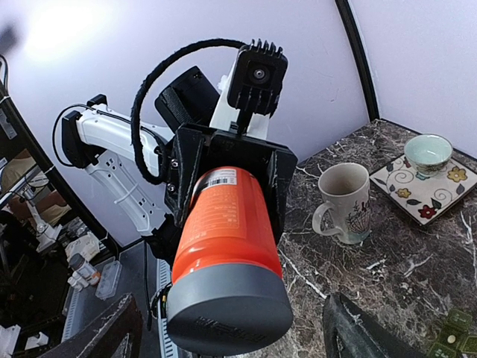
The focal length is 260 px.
### To get to the white patterned mug, does the grey lid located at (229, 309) need to travel up or down in the frame?
up

### Is 10 cm of forward travel too little to carry the fingertips to the point where they line up with the white patterned mug? Write 1 for yes and 0 for no.
1

### With the white patterned mug as the goal, is the required motion of the grey lid to the left or to the right in the image?
right

